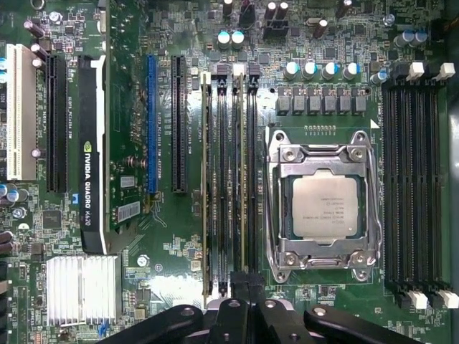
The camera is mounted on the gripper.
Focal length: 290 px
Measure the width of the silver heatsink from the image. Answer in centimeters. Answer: roughly 5 centimeters
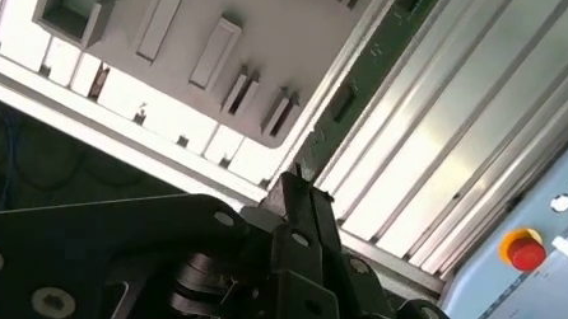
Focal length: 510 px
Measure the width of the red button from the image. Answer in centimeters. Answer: roughly 3 centimeters
